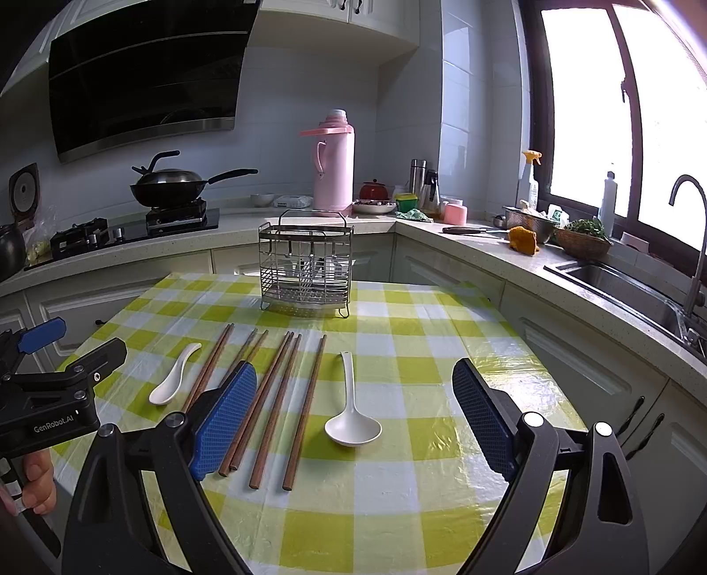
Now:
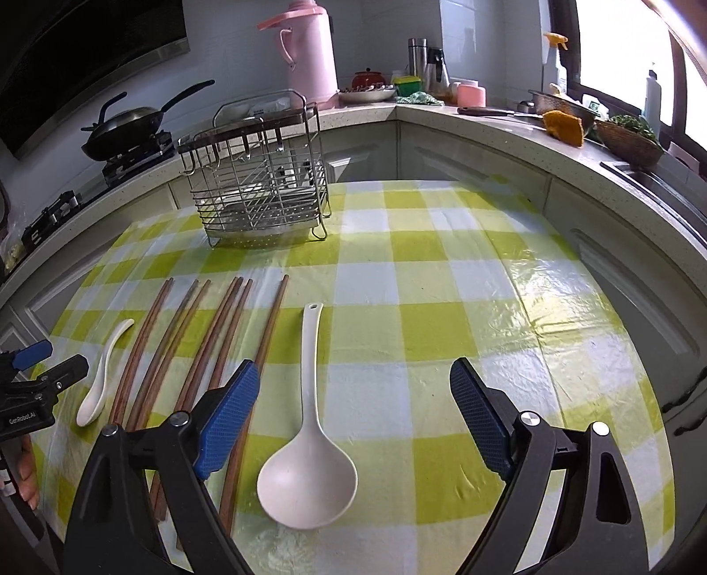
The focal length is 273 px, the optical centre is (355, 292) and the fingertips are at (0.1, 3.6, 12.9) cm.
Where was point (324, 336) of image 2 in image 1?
[352, 369]
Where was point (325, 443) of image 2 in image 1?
[359, 415]
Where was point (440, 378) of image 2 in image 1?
[421, 392]
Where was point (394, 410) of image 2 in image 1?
[395, 405]
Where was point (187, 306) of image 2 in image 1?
[251, 344]
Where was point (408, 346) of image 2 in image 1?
[402, 376]
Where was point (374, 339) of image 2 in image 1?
[381, 372]
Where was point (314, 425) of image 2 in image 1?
[353, 408]
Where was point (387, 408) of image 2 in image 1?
[391, 403]
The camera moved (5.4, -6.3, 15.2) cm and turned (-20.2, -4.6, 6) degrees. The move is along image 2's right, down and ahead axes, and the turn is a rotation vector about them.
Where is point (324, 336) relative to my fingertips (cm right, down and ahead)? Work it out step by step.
Match in image 1: (352, 369)
Lens distortion: small
Without the rotation = (352, 369) rotated by (20.2, 4.6, -6) degrees = (377, 270)
Disparity in y = 270 - 336 = -66 px
Pixels from centre = 270 - 292 = -22 px
Depth = (focal length * move down - pixels from centre * move ahead) / disparity = (273 * (-6.3) - (-22) * 15.2) / (-66) = (-1719.9 - (-334.4)) / (-66) = -1385.5 / (-66) = 21.0 cm
Right of the camera = (x - centre x) * depth / focal length = (324 - 355) * 21.0 / 273 = -2.4 cm
Down from the camera = (y - centre y) * depth / focal length = (336 - 292) * 21.0 / 273 = 3.4 cm
From the fingertips = (right, down, depth) - fingertips = (-2.4, 3.4, 21.0) - (0.1, 3.6, 12.9) = (-2.5, -0.2, 8.1) cm
Between the fingers? no
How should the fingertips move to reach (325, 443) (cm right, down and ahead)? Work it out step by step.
Match in image 1: (359, 415)
Lens distortion: large, but it has little effect on this depth
Without the rotation = (359, 415) rotated by (20.2, 4.6, -6) degrees = (387, 310)
Disparity in y = 310 - 443 = -133 px
Pixels from centre = 310 - 292 = 18 px
Depth = (focal length * move down - pixels from centre * move ahead) / disparity = (273 * (-6.3) - 18 * 15.2) / (-133) = (-1719.9 - 273.6) / (-133) = -1993.5 / (-133) = 15.0 cm
Right of the camera ≈ -1.9 cm
Down from the camera ≈ 9.4 cm
From the fingertips = (right, down, depth) - fingertips = (-1.9, 9.4, 15.0) - (0.1, 3.6, 12.9) = (-2.0, 5.8, 2.1) cm
Between the fingers? no
